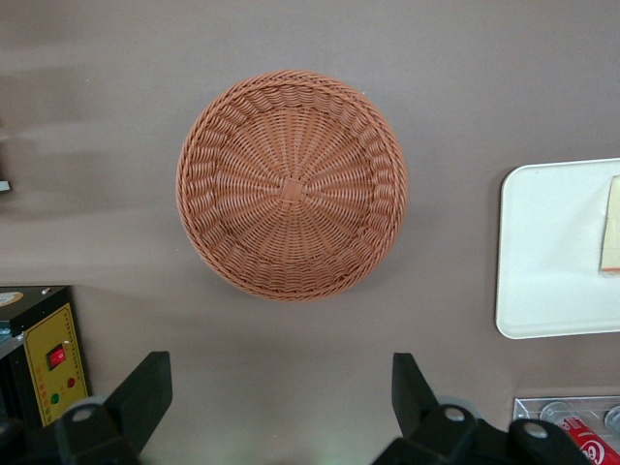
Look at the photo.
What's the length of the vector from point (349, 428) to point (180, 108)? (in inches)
approx. 22.2 inches
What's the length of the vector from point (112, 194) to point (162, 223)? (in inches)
approx. 3.1 inches
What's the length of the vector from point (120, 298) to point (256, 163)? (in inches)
approx. 11.8 inches
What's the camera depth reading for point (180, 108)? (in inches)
approx. 19.9 inches
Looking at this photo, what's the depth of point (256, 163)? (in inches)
approx. 20.0 inches
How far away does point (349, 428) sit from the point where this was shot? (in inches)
approx. 24.8 inches
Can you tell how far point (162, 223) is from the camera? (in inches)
approx. 21.4 inches
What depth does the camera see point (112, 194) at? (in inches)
approx. 21.0 inches
